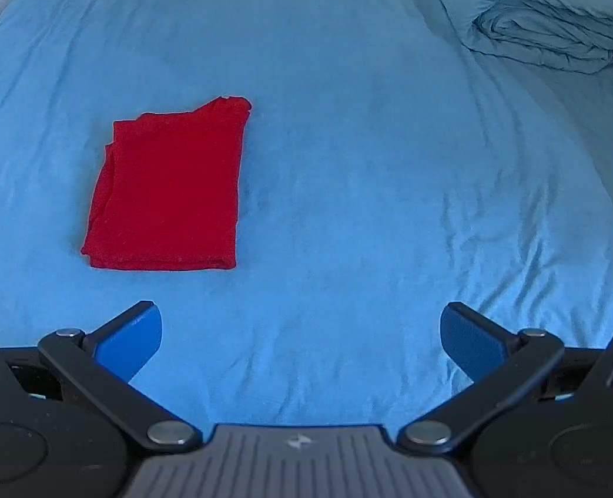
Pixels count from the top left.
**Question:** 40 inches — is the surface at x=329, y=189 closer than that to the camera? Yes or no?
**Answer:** Yes.

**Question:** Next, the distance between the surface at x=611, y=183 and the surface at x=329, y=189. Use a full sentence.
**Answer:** The actual distance between the surface at x=611, y=183 and the surface at x=329, y=189 is close to 21.8 inches.

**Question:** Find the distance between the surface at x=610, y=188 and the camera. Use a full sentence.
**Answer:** Along the camera's viewing axis, the surface at x=610, y=188 is 26.7 inches out.

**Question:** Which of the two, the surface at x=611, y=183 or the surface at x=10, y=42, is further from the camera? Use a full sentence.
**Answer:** As for the surface at x=611, y=183 and the surface at x=10, y=42, the farther away is the surface at x=10, y=42.

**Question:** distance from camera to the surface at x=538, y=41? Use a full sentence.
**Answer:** The distance from the camera to the surface at x=538, y=41 comes out to 29.4 inches.

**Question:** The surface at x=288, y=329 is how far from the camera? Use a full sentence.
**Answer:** The estimated depth of the surface at x=288, y=329 from the camera is 23.3 inches.

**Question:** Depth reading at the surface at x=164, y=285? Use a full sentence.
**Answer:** The surface at x=164, y=285 appears at a camera distance of 23.8 inches.

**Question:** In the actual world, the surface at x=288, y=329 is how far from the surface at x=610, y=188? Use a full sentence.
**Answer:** Going straight from the surface at x=288, y=329 to the surface at x=610, y=188 covers 25.5 inches.

